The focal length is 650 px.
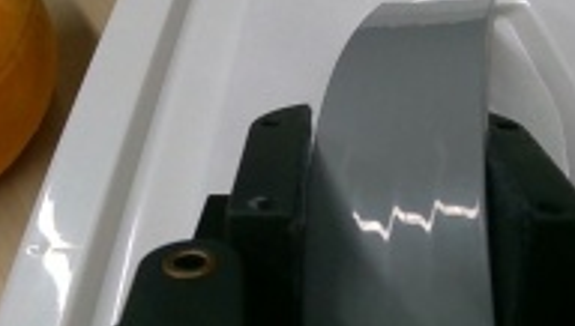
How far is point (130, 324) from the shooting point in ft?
0.207

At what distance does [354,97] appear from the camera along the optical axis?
89 millimetres

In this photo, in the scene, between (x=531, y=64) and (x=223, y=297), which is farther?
(x=531, y=64)

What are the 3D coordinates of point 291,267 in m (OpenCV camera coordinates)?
(0.001, 0.012, 0.075)

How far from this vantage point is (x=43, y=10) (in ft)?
1.031

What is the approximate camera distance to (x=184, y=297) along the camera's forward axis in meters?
0.066

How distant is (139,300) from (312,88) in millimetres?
96

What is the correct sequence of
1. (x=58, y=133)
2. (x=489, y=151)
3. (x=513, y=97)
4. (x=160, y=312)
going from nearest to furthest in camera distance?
(x=160, y=312) < (x=489, y=151) < (x=513, y=97) < (x=58, y=133)

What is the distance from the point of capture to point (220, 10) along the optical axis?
171 millimetres

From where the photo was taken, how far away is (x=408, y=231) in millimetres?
79

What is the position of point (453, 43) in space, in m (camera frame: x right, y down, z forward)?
(0.024, -0.017, 0.092)

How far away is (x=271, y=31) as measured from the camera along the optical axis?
16.6cm

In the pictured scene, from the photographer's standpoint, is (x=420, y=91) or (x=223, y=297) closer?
(x=223, y=297)

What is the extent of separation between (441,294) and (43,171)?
29.0 centimetres

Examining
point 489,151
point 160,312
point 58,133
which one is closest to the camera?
point 160,312

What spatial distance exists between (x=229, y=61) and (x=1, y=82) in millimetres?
156

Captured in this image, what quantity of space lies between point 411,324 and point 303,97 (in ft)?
0.277

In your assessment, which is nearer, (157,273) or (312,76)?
(157,273)

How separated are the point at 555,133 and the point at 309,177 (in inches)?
3.01

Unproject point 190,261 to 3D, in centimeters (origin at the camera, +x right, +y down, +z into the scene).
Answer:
(-1.1, 1.1, 7.3)

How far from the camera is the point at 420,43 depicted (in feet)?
0.308

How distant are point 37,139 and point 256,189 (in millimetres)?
291

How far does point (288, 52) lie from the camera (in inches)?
6.38
